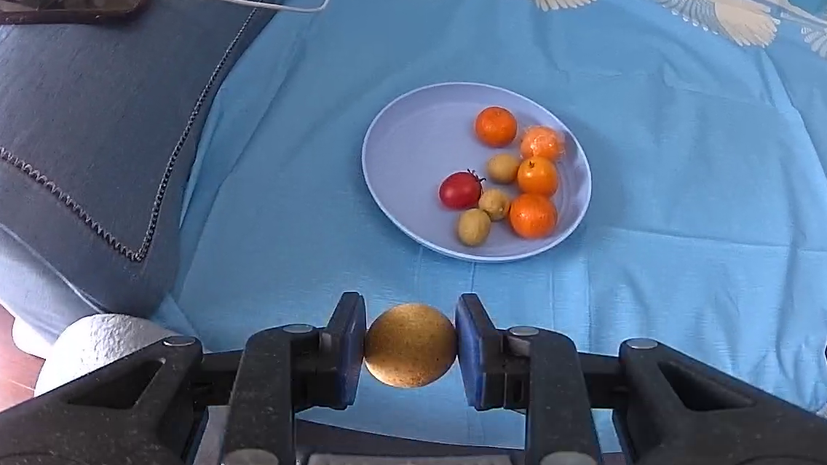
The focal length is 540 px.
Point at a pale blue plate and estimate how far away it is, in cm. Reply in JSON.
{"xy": [400, 155], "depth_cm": 47.5}
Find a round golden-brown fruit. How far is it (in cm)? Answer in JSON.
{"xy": [410, 346], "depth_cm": 13.4}
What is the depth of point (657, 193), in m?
0.477
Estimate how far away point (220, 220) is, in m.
0.428
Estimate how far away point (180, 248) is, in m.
0.409
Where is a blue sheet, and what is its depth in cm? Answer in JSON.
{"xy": [683, 140], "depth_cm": 52.4}
